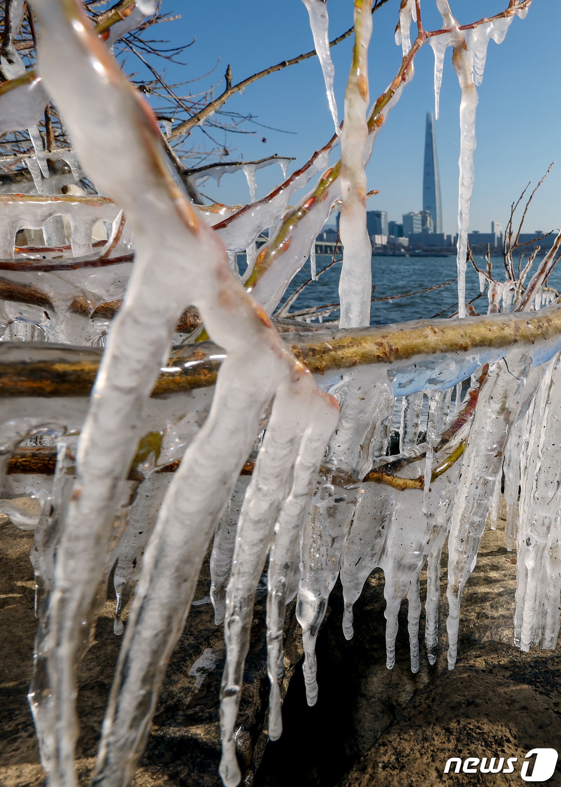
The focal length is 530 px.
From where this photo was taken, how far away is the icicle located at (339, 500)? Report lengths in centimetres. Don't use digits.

Forty-three centimetres

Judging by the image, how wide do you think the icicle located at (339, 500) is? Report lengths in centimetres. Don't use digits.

Three centimetres

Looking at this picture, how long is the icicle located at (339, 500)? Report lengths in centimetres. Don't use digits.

Twenty-seven centimetres

